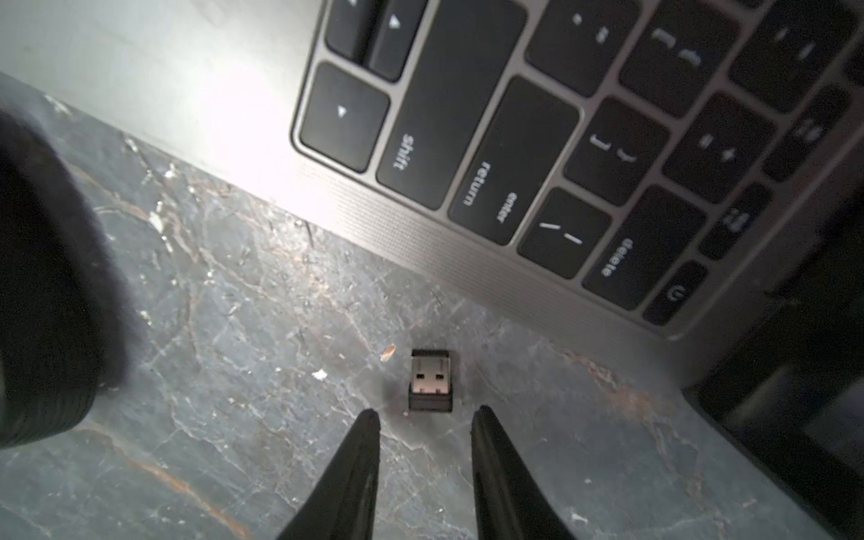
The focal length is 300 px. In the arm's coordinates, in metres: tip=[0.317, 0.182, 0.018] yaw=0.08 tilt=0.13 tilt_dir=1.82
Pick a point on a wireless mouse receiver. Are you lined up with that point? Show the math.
Wireless mouse receiver: pixel (430, 381)
Spot straight below the gripper: (427, 409)
Error right in the image ≈ 0.001 m
Error up in the image ≈ 0.015 m
Image right, in the arm's axes = (cos(yaw), sin(yaw)) = (cos(0.08), sin(0.08)) = (0.997, 0.080)
Image up, in the arm's axes = (-sin(yaw), cos(yaw)) = (-0.080, 0.997)
Move = error right * image right + error up * image up = 0.001 * (0.997, 0.080) + 0.015 * (-0.080, 0.997) = (0.000, 0.015) m
New position = tip + move = (0.317, 0.182) + (0.000, 0.015) = (0.317, 0.197) m
Length of the move = sqrt(0.000^2 + 0.015^2) = 0.015 m
Lined up (within 0.02 m)? 0.015 < 0.02, so yes
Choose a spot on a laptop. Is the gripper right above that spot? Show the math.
Laptop: pixel (223, 93)
Spot straight below the gripper: (427, 409)
Error right in the image ≈ -0.050 m
Error up in the image ≈ 0.090 m
Image right, in the arm's axes = (cos(yaw), sin(yaw)) = (cos(0.08), sin(0.08)) = (0.997, 0.080)
Image up, in the arm's axes = (-sin(yaw), cos(yaw)) = (-0.080, 0.997)
Move = error right * image right + error up * image up = -0.050 * (0.997, 0.080) + 0.090 * (-0.080, 0.997) = (-0.057, 0.086) m
New position = tip + move = (0.317, 0.182) + (-0.057, 0.086) = (0.260, 0.268) m
Length of the move = sqrt((-0.057)^2 + 0.086^2) = 0.103 m
Lined up (within 0.02 m)? 0.103 >= 0.02, so no
